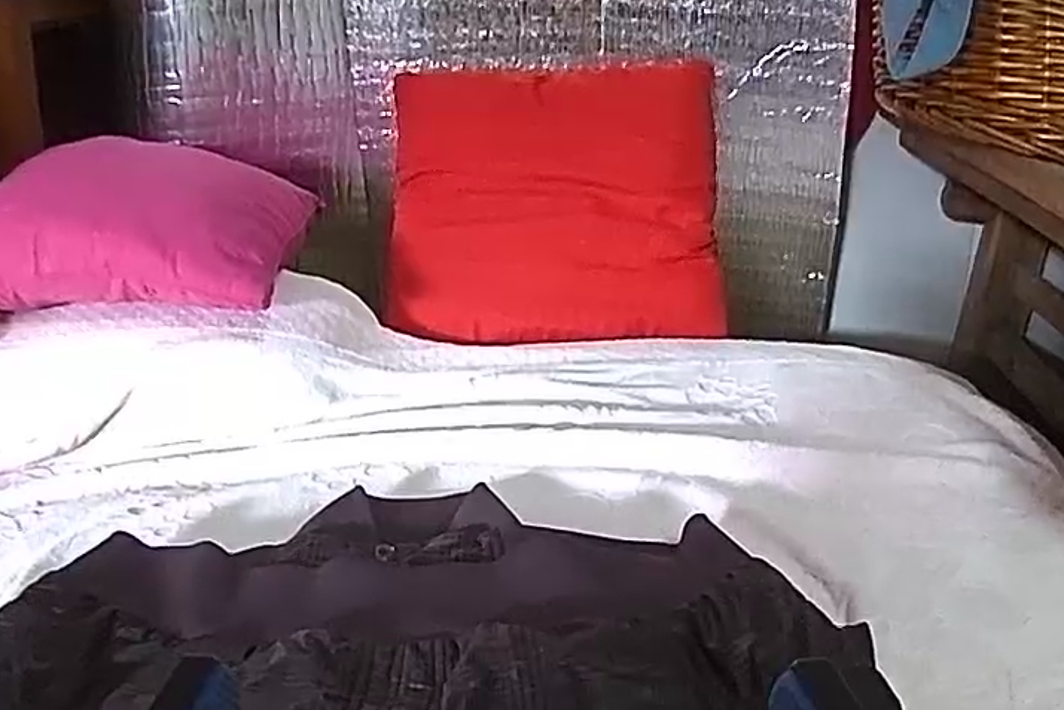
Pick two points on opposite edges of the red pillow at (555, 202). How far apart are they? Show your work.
Actual size ≈ 40.9 cm
Edge pixels: (393, 208), (715, 198)
Size in pixels = √((715 − 393)² + (208 − 198)²) = 322 px
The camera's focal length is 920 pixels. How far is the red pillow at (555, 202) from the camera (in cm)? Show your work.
Distance = focal length × actual size / size in pixels = 920 × 40.9 / 322 = 116.9 cm
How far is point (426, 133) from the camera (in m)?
1.162
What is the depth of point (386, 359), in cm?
93.4
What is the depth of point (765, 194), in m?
1.214
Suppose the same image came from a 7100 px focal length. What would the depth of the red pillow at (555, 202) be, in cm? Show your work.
Distance = focal length × actual size / size in pixels = 7100 × 40.9 / 322 = 901.8 cm
